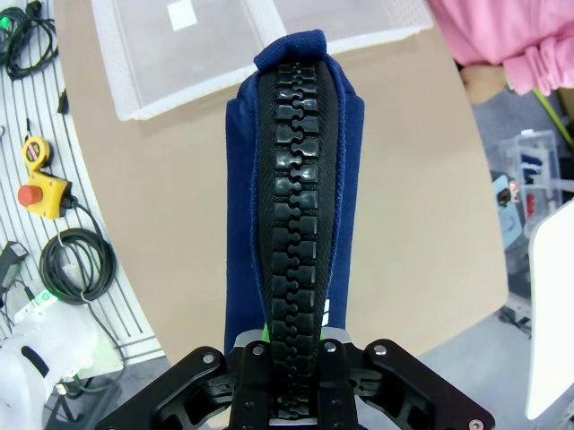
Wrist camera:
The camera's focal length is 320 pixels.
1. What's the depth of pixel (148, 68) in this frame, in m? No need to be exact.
0.40 m
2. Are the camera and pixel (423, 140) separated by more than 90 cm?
Nope
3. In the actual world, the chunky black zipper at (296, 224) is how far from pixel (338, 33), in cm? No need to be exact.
44 cm
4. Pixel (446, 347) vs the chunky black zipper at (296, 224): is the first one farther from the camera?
Yep
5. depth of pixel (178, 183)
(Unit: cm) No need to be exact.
43 cm
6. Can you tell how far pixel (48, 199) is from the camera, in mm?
475 mm
